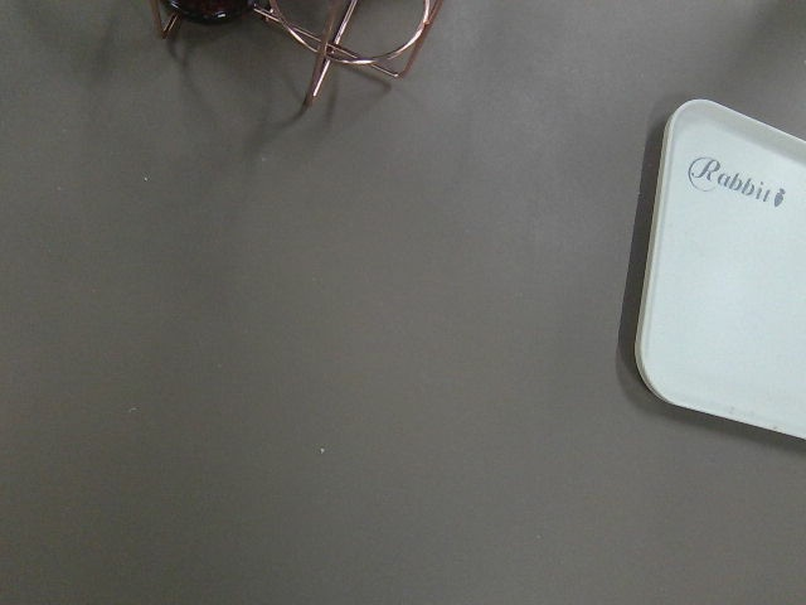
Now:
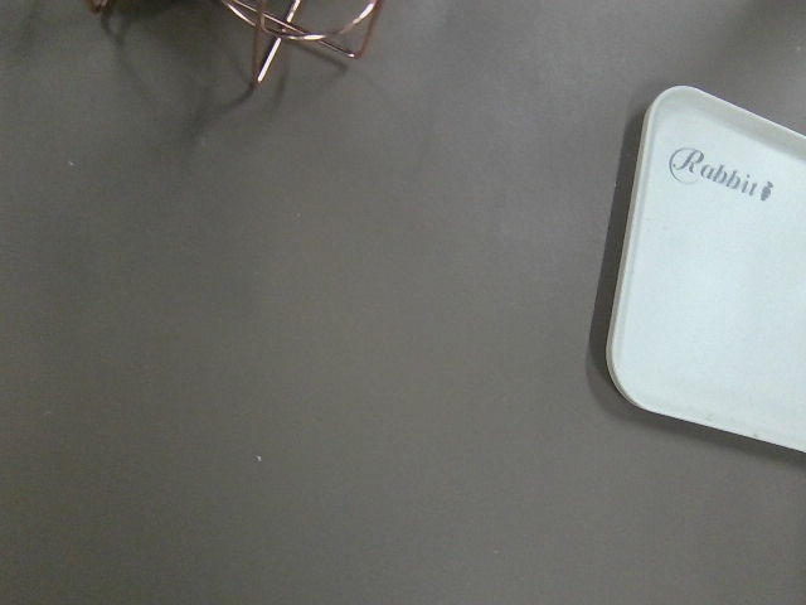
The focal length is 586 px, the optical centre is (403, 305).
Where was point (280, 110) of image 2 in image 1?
[331, 126]
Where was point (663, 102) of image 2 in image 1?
[682, 114]
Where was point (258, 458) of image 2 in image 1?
[318, 449]
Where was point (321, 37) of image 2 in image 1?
[372, 61]
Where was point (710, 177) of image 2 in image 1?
[727, 184]
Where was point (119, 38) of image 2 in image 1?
[184, 61]
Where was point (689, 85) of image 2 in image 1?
[706, 98]
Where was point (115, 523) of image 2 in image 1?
[190, 509]
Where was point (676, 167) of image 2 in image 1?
[695, 175]
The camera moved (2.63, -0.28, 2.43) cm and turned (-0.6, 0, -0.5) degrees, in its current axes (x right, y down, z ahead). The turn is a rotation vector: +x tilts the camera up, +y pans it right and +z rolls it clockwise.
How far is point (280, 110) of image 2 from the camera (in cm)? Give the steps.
In image 1: (331, 126)
Lens distortion: small
With the camera's turn undone = (331, 126) rotated by (0.6, 0, 0.5) degrees = (332, 119)
Disparity in x = 332 - 280 = 52 px
Pixels from centre = 332 - 403 = -71 px
Depth = (focal length · move right - pixels from centre · move ahead) / disparity = (586 · 2.63 - (-71) · 2.43) / 52 = (1541.18 - (-172.53)) / 52 = 1713.71 / 52 = 33.0 cm
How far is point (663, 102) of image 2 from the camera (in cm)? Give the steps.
In image 1: (682, 114)
Lens distortion: small
With the camera's turn undone = (682, 114) rotated by (0.6, 0, 0.5) degrees = (685, 110)
Disparity in x = 685 - 663 = 22 px
Pixels from centre = 685 - 403 = 282 px
Depth = (focal length · move right - pixels from centre · move ahead) / disparity = (586 · 2.63 - 282 · 2.43) / 22 = (1541.18 - 685.26) / 22 = 855.92 / 22 = 38.9 cm
